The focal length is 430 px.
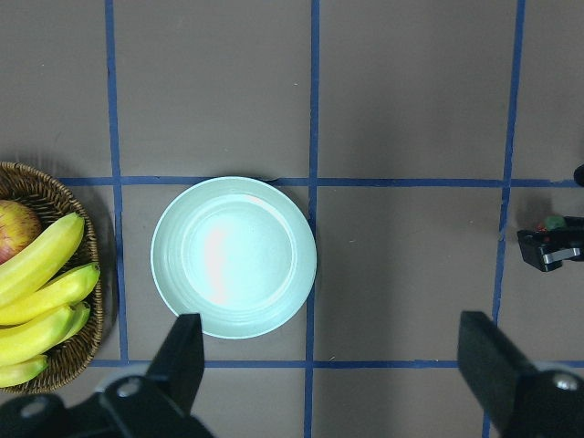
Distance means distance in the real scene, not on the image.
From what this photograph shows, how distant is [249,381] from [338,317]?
14.3 cm

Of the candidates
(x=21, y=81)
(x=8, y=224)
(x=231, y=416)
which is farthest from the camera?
(x=231, y=416)

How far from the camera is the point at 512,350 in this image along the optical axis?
115 mm

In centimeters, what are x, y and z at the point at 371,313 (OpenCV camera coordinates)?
(9.2, 12.2, 54.3)

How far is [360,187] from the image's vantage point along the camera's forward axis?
20.55 inches

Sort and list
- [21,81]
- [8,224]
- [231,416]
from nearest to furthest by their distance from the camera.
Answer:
[8,224]
[21,81]
[231,416]

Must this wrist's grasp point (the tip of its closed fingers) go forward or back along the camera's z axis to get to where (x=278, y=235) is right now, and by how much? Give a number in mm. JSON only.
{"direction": "forward", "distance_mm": 362}

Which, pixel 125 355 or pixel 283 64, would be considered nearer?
pixel 283 64

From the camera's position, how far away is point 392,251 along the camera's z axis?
0.533 meters

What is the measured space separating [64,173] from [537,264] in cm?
55.2

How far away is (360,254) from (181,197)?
22.8cm

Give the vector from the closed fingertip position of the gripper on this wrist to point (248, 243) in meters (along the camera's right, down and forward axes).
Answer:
(-0.073, -0.007, 0.363)

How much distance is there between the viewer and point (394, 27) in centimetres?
49.8

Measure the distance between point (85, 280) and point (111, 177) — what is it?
5.00 inches

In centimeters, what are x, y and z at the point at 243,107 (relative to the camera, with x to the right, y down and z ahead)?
(-6.7, -13.1, 50.7)

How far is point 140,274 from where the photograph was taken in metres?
0.532

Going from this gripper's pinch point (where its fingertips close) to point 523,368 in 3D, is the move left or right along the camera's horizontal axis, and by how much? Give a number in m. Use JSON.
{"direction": "right", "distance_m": 0.046}

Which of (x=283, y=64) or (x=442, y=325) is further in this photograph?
(x=442, y=325)

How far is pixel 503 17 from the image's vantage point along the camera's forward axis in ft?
1.635

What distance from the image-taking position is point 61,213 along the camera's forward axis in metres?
0.509

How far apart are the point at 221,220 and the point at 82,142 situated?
0.189 metres

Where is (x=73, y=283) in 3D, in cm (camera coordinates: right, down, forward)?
(-24.6, 7.2, 46.4)

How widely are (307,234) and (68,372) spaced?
334mm

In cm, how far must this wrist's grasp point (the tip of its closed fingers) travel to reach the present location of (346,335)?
40.6

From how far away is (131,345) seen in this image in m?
0.544

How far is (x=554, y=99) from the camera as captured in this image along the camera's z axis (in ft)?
1.680

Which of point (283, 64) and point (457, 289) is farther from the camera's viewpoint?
point (457, 289)
